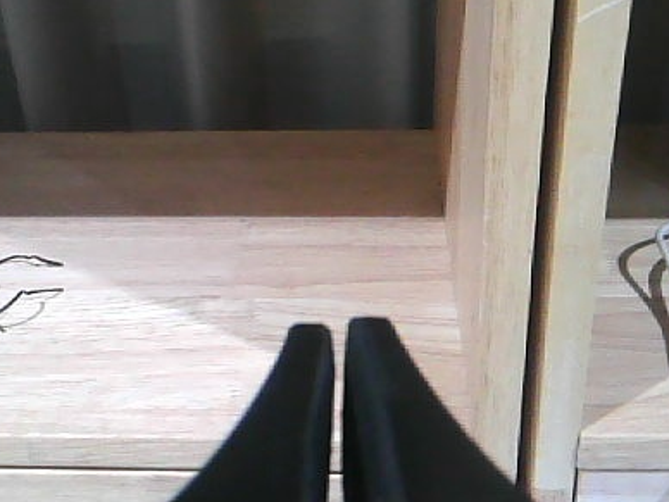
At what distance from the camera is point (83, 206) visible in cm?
50.6

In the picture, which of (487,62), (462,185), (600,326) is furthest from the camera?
(600,326)

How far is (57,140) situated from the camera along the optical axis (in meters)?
0.59

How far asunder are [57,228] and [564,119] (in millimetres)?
315

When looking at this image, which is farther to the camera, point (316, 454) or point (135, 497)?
point (135, 497)

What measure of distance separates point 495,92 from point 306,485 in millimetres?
207

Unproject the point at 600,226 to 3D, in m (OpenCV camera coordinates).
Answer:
(0.090, -0.008, 0.289)

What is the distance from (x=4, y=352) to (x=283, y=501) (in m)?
0.35

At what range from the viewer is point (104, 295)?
42.6 centimetres

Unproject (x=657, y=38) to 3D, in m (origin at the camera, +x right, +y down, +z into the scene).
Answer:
(0.234, -0.153, 0.605)

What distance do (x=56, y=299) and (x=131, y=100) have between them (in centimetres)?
28.6

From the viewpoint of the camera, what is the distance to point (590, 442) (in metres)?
0.34

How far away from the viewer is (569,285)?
0.990 feet

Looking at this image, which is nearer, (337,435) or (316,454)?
(316,454)

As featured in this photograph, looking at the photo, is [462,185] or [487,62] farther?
[462,185]

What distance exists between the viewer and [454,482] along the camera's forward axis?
0.252 feet

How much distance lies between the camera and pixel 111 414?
1.167 feet

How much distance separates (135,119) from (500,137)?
46.4 centimetres

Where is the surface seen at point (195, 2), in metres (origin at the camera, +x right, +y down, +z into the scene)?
(-0.105, -0.187, 0.628)

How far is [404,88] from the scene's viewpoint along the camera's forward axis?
65.4 cm

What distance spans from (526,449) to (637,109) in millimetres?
367

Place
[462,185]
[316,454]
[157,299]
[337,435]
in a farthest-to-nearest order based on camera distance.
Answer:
[157,299], [462,185], [337,435], [316,454]

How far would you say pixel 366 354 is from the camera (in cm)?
10.1
